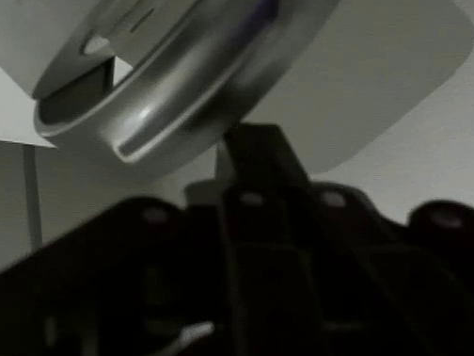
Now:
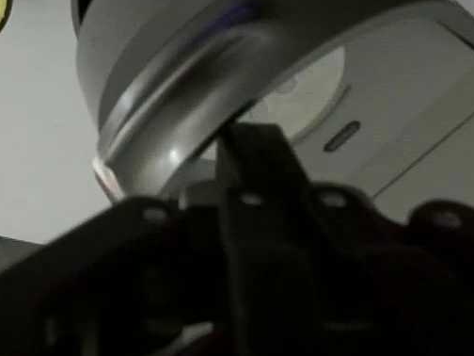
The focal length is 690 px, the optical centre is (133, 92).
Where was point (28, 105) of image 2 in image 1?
out of view
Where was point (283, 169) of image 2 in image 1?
on the gripper
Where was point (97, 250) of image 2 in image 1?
on the gripper
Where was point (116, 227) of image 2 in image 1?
on the gripper
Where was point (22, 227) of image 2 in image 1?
out of view
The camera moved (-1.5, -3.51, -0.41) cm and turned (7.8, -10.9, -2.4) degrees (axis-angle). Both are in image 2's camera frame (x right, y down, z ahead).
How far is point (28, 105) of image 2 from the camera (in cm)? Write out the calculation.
In image 1: out of view, so can't triangulate
Depth ≈ 61.4 cm
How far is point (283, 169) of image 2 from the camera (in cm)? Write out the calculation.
In image 1: it moves with the camera, so can't triangulate
Depth ≈ 14.4 cm
